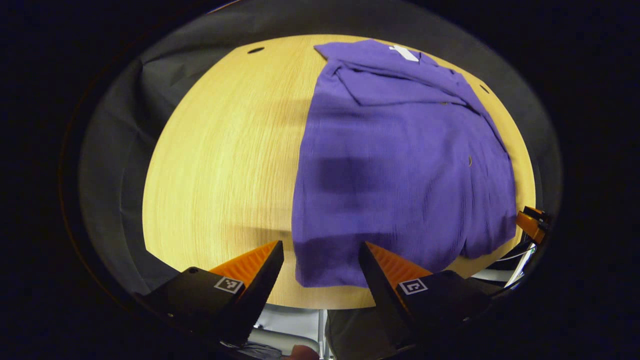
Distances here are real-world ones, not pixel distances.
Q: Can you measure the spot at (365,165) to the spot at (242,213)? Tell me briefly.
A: 5.8 inches
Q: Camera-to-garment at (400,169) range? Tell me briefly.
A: The depth is 6.3 inches.
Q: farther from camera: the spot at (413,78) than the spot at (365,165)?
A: yes
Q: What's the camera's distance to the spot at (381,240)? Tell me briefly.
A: 5.7 inches or so.
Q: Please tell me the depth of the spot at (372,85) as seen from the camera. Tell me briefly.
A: Somewhere near 7.5 inches.
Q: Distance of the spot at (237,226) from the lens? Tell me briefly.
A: About 6.2 inches.
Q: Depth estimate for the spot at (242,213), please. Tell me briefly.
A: Roughly 6.4 inches.
